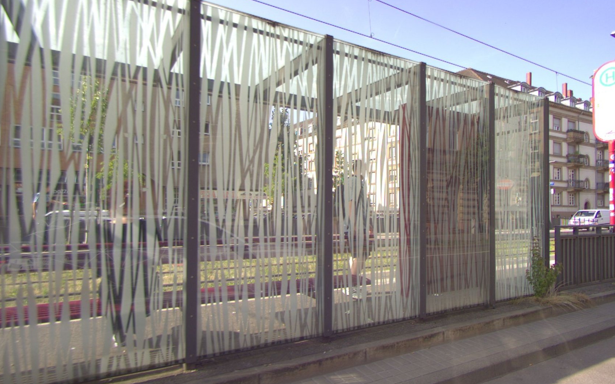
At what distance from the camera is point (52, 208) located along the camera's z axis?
7.01 feet

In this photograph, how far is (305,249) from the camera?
328cm

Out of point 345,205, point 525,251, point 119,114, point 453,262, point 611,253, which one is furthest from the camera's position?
point 611,253

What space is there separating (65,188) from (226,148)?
1101 mm

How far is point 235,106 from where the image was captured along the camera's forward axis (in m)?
2.80

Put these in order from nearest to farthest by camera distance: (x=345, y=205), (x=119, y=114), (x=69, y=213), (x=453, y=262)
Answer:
(x=69, y=213)
(x=119, y=114)
(x=345, y=205)
(x=453, y=262)

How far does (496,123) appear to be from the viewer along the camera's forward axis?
457cm

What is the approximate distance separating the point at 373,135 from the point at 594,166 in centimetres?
6466

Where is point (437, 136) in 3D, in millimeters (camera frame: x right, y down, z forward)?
(1508, -621, 4241)

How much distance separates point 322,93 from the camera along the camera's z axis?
322 centimetres

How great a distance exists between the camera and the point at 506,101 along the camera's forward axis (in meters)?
4.76

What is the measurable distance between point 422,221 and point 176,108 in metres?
2.90

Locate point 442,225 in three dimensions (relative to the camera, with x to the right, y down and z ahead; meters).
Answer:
(1.56, 0.38, 4.17)

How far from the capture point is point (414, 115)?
153 inches

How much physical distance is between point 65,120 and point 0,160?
413 millimetres

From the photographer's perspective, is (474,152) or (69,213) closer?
(69,213)

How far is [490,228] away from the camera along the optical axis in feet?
14.6

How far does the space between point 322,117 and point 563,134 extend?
58322mm

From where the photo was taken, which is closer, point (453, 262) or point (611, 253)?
point (453, 262)

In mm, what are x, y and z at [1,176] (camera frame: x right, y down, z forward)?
(-1798, -89, 2065)

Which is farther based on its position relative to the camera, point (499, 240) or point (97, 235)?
point (499, 240)

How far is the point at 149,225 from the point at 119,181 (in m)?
0.38

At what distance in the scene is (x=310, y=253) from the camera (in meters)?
3.20
